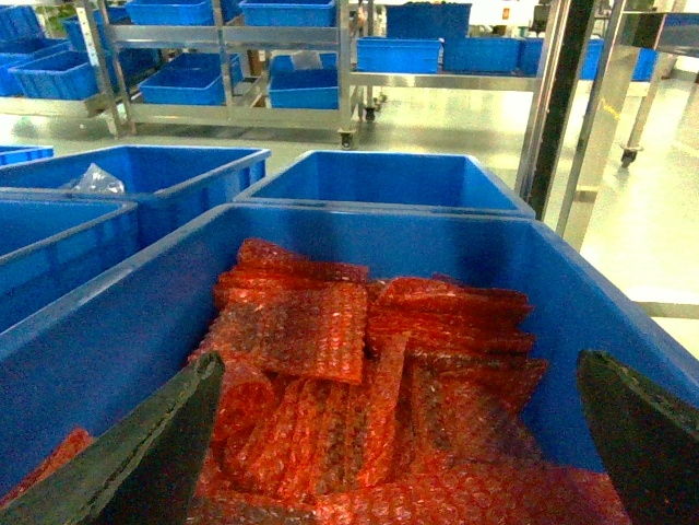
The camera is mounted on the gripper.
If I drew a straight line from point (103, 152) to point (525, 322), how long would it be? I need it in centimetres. 88.8
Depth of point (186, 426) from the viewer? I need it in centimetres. 8.1
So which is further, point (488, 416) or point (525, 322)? point (525, 322)
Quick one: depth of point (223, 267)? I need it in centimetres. 44.5
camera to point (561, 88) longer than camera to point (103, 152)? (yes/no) no
